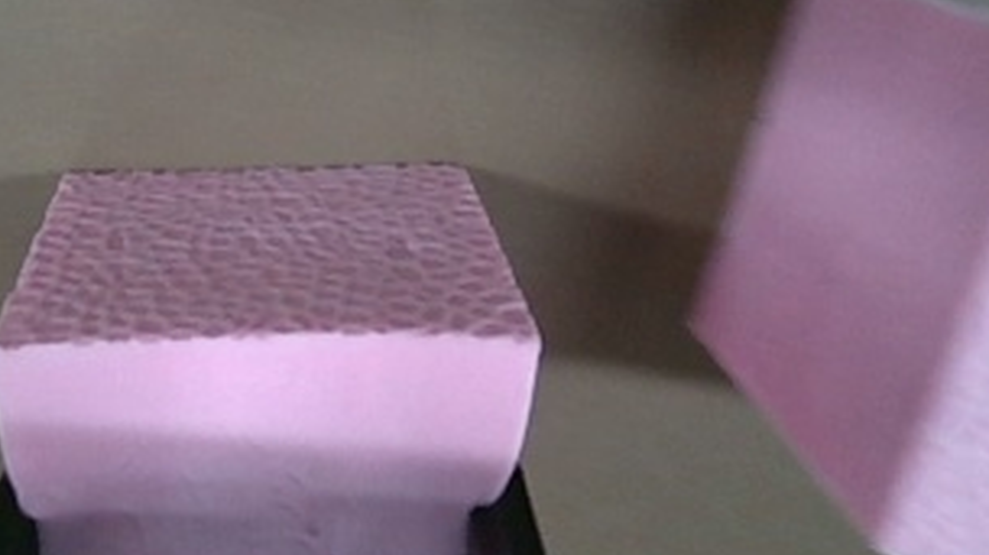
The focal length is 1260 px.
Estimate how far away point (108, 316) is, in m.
0.140
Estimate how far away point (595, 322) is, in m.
0.199
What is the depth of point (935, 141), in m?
0.151
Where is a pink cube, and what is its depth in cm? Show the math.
Location: (261, 371)
Edges: (24, 503), (497, 492)
Apparent size = √((497 − 24)² + (503 − 492)²) = 473 px
Real size ≈ 5.4 cm
Depth = focal length × real size ÷ apparent size = 1260 × 5.4 ÷ 473 = 14.4 cm
